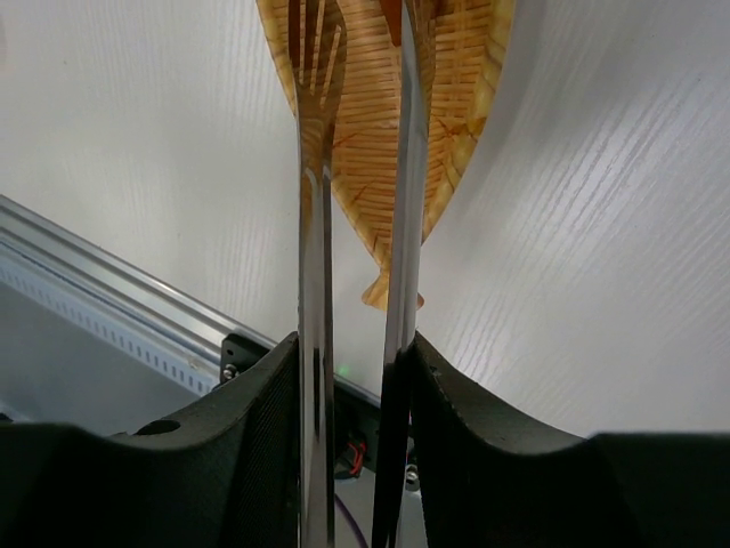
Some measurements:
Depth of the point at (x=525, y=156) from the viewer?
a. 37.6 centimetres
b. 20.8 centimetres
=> b
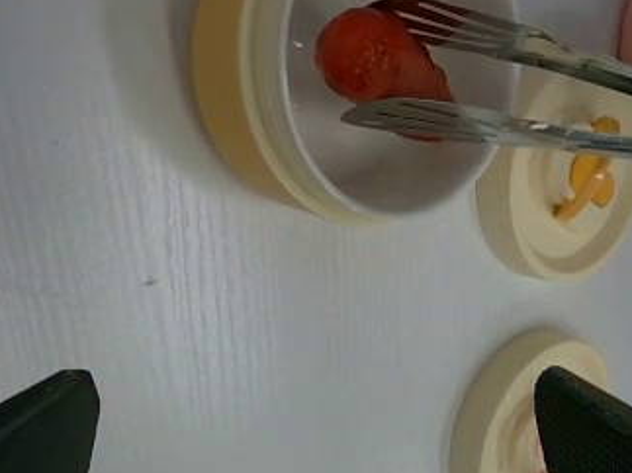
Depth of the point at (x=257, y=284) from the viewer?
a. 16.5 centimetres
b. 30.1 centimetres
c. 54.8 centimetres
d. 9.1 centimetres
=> b
